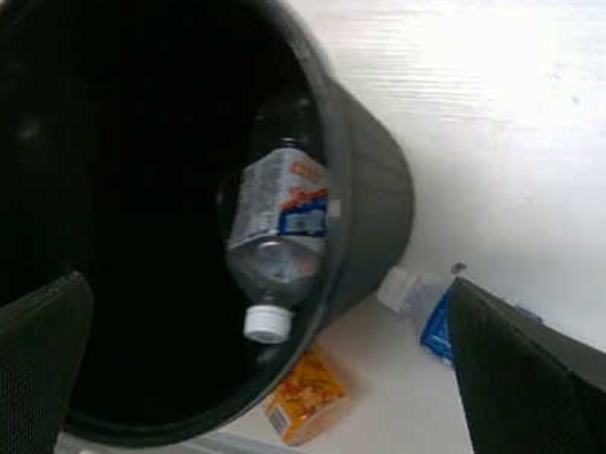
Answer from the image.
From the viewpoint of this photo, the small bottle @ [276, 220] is sixteen inches away.
